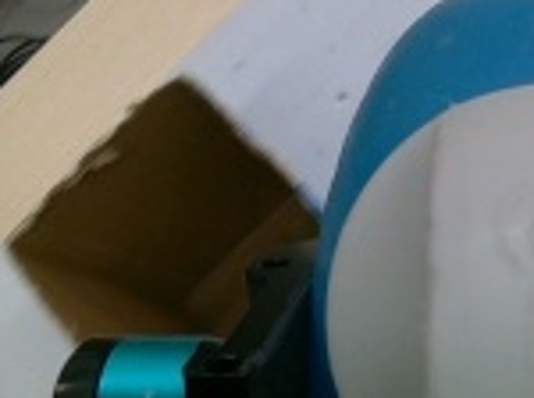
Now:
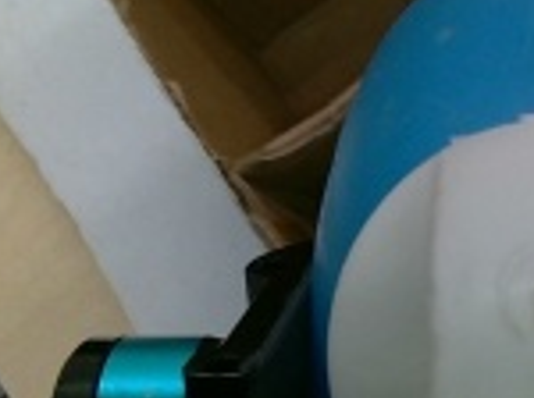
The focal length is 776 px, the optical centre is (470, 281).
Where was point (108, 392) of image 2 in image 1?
on the gripper
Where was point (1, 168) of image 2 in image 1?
out of view
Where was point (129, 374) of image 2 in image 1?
on the gripper
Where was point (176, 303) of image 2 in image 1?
out of view
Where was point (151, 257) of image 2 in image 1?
out of view
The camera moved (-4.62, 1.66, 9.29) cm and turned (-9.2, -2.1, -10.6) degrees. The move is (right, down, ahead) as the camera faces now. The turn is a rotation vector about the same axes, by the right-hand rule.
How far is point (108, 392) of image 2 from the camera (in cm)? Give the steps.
Match in image 1: it moves with the camera, so can't triangulate
Depth ≈ 8.0 cm
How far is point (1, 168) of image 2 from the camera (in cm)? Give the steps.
Match in image 1: out of view, so can't triangulate
Depth ≈ 39.4 cm
